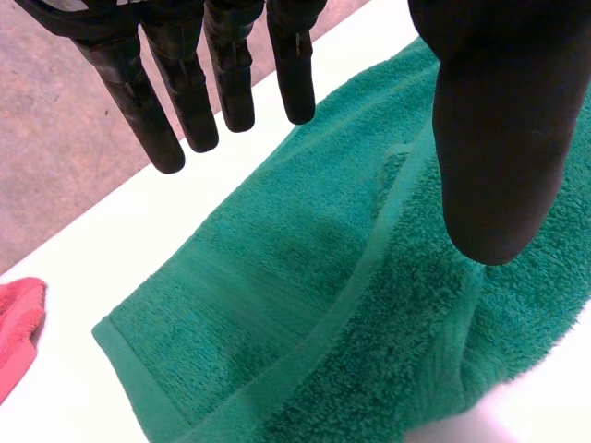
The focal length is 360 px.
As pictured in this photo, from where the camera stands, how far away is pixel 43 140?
534mm

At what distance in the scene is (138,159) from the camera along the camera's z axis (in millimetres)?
611

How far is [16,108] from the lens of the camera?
50.3cm

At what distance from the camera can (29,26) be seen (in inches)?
18.87

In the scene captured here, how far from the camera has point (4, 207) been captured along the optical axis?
0.537 metres

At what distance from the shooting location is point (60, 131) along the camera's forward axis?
54.0 cm

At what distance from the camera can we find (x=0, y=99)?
491 mm

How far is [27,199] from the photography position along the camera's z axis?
548 mm

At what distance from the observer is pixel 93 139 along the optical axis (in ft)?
1.862
